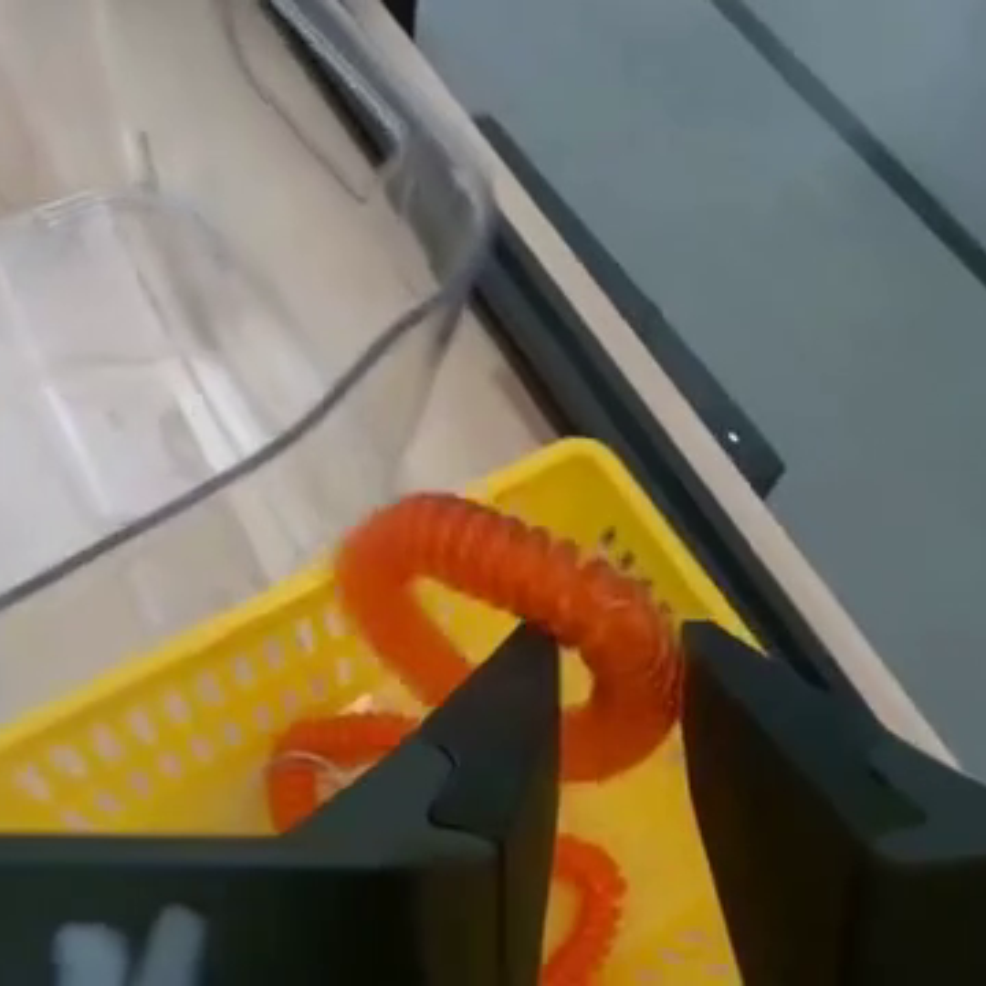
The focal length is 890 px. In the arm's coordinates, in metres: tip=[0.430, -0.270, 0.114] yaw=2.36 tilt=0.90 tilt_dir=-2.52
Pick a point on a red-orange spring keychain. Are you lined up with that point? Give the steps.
Red-orange spring keychain: at (442, 538)
Going straight down, the gripper lands at: (619, 648)
Gap right in the image ≈ -0.023 m
Gap up in the image ≈ 0.011 m
Image right, in the arm's axes = (cos(yaw), sin(yaw)) = (cos(2.36), sin(2.36)) = (-0.710, 0.704)
Image up, in the arm's axes = (-sin(yaw), cos(yaw)) = (-0.704, -0.710)
Move = gap right * image right + gap up * image up = -0.023 * (-0.710, 0.704) + 0.011 * (-0.704, -0.710) = (0.009, -0.024) m
Goal = tip + move = (0.430, -0.270) + (0.009, -0.024) = (0.439, -0.294) m
Length of the move = sqrt(0.009^2 + (-0.024)^2) = 0.026 m
Lined up (within 0.02 m)? 0.026 >= 0.02, so no
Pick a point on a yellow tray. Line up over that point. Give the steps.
Yellow tray: at (132, 757)
Going straight down, the gripper lands at: (619, 648)
Gap right in the image ≈ -0.073 m
Gap up in the image ≈ 0.004 m
Image right, in the arm's axes = (cos(yaw), sin(yaw)) = (cos(2.36), sin(2.36)) = (-0.710, 0.704)
Image up, in the arm's axes = (-sin(yaw), cos(yaw)) = (-0.704, -0.710)
Move = gap right * image right + gap up * image up = -0.073 * (-0.710, 0.704) + 0.004 * (-0.704, -0.710) = (0.049, -0.054) m
Goal = tip + move = (0.430, -0.270) + (0.049, -0.054) = (0.479, -0.324) m
Length of the move = sqrt(0.049^2 + (-0.054)^2) = 0.073 m
Lined up to begin with (within 0.02 m)? 0.073 >= 0.02, so no
